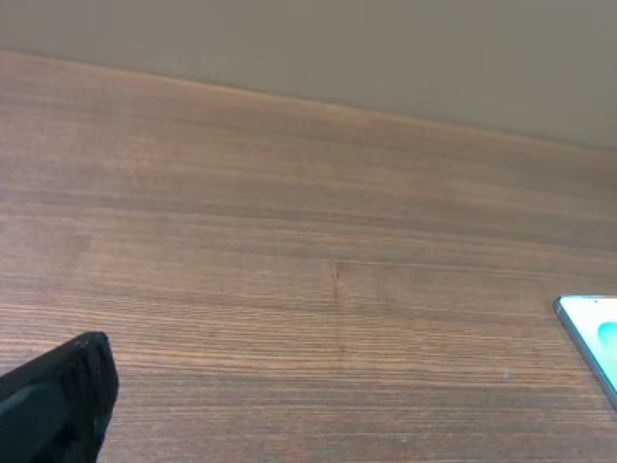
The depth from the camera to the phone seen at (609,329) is 386mm.
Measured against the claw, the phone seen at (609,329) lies right.
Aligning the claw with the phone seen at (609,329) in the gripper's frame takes 165mm to the right and 201mm down.
